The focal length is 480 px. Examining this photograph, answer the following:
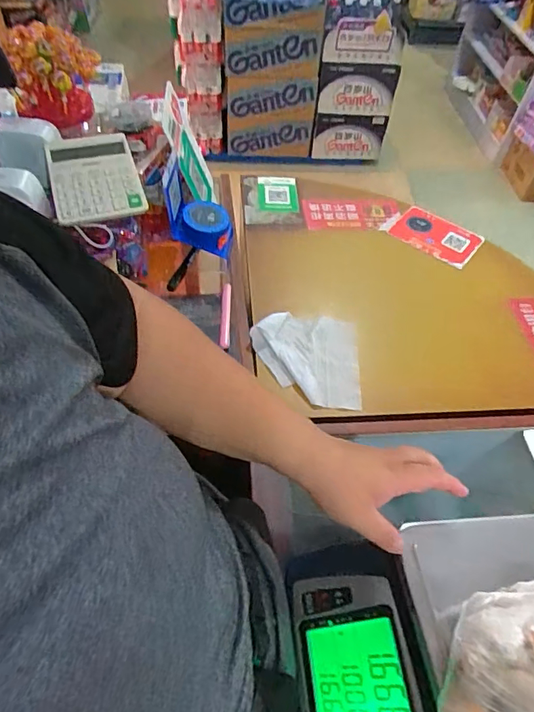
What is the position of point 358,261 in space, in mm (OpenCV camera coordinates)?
(173, -178, 913)

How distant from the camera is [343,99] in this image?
7.333 feet

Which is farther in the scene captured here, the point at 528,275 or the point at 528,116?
the point at 528,116

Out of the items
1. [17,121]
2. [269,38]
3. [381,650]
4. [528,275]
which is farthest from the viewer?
[269,38]

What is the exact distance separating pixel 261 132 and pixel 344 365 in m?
1.908

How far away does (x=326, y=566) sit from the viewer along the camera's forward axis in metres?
0.511

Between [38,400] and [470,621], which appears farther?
[470,621]

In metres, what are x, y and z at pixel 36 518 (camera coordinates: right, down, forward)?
(-0.108, 0.076, 0.225)

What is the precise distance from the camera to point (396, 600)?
18.29 inches

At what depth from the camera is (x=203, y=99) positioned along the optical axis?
2.230m

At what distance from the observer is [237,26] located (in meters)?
1.921

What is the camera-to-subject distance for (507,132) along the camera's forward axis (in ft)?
7.889

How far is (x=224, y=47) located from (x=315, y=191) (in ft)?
4.379

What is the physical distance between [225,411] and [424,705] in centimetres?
30.6

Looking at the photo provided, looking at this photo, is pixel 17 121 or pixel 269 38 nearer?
pixel 17 121

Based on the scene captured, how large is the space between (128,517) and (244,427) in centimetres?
17.8

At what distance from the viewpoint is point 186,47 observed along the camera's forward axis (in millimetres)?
2096

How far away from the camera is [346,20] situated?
6.395ft

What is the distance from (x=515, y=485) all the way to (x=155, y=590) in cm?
65.1

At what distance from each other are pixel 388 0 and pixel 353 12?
0.176 meters

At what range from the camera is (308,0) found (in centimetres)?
190.5

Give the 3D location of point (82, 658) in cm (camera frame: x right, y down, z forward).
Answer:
(-8.6, 14.1, 22.5)

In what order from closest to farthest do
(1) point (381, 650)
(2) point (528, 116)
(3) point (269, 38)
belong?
1. (1) point (381, 650)
2. (3) point (269, 38)
3. (2) point (528, 116)
